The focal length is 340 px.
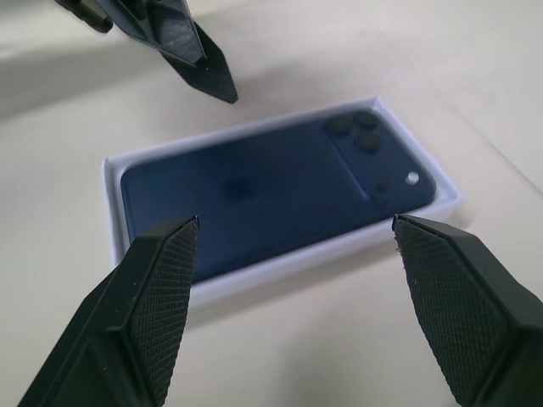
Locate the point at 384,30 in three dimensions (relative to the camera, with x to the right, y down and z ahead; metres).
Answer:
(0.106, -0.155, 0.298)

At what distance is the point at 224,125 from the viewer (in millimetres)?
217

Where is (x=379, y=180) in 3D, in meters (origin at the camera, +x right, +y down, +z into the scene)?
(0.062, -0.013, 0.185)

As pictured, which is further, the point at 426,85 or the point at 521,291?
the point at 426,85

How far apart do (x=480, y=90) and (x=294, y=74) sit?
0.139 m

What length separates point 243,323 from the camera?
0.460 feet

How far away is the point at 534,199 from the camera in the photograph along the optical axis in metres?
0.187

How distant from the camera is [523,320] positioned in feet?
0.183

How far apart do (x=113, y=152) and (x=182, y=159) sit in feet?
0.171

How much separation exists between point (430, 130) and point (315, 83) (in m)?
0.088

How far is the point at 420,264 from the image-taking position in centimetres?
8.6

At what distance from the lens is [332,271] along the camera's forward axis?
0.514 feet

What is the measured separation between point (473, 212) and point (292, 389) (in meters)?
0.137

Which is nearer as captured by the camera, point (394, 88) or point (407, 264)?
point (407, 264)

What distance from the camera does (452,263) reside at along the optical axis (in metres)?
0.072

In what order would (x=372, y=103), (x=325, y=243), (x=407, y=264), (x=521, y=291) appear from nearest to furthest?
(x=521, y=291) → (x=407, y=264) → (x=325, y=243) → (x=372, y=103)

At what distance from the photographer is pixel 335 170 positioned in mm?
188

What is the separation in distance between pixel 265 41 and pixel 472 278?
10.81 inches

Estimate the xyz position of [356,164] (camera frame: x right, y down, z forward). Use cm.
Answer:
(5.1, -2.2, 19.1)

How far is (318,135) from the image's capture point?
0.204 metres

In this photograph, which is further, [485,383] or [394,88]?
[394,88]

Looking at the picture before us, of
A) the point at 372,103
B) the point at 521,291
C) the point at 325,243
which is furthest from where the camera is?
the point at 372,103
